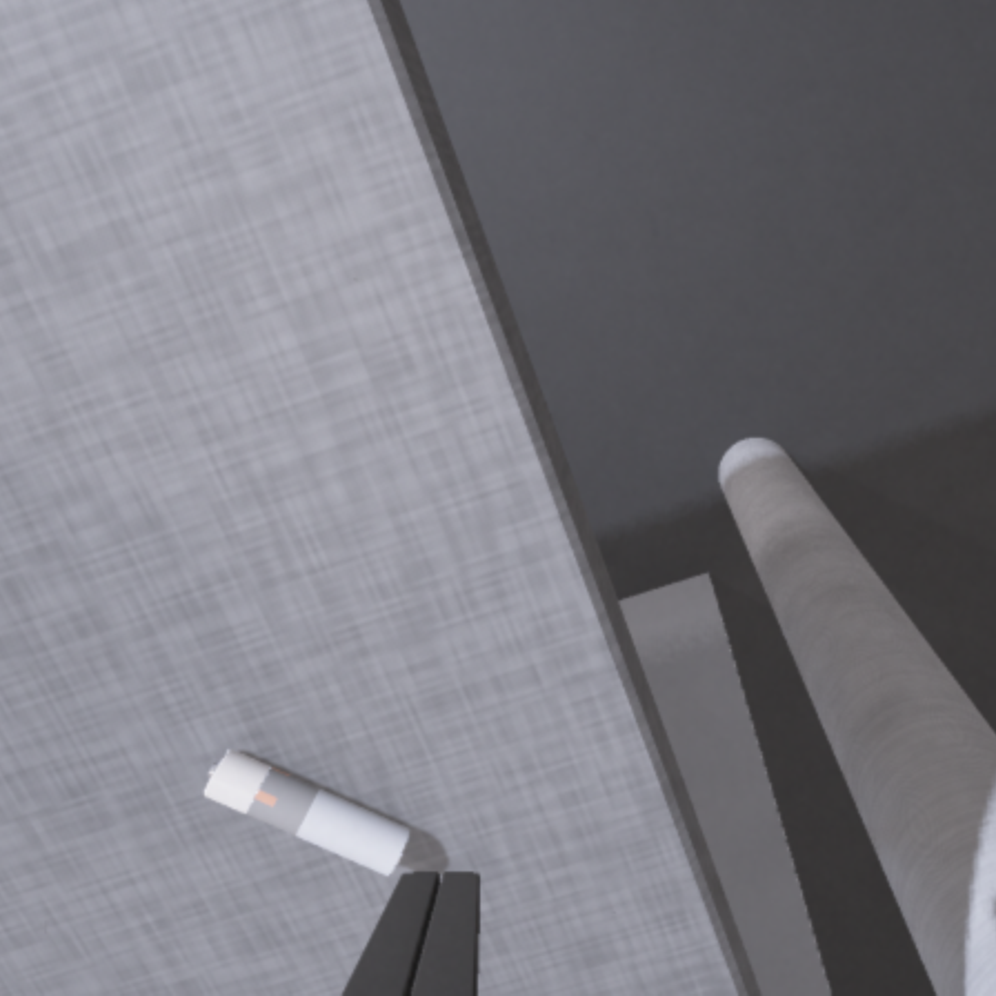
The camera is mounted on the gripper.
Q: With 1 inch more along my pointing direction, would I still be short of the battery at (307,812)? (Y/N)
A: Y
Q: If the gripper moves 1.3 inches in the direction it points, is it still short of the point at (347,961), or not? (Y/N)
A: Y
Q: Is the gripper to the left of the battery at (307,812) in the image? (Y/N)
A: N
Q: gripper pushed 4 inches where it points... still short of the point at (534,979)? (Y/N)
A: N
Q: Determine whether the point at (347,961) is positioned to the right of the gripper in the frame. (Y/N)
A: N
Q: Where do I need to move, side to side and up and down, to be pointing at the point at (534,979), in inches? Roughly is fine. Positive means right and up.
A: (0, -3)
